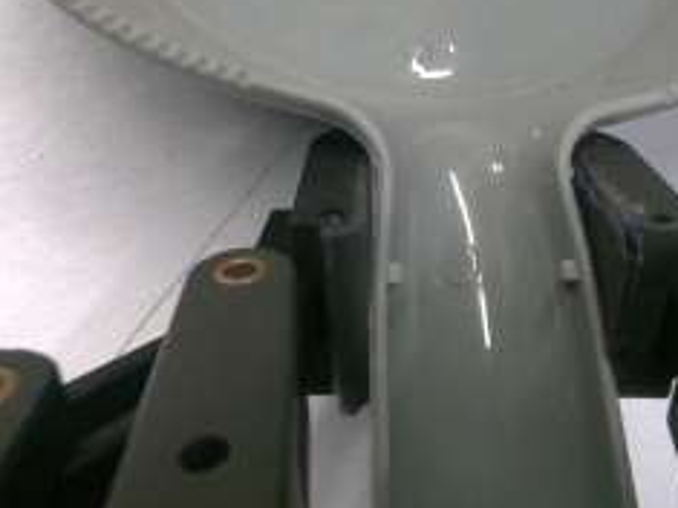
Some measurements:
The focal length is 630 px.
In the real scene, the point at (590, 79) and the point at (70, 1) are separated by 9 cm, point to point.
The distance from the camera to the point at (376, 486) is 7 cm.
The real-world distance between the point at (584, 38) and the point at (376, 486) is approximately 10 cm.
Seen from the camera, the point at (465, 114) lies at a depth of 11 cm.
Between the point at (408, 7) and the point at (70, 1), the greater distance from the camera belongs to the point at (408, 7).
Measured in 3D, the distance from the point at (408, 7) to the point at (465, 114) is 3 cm.
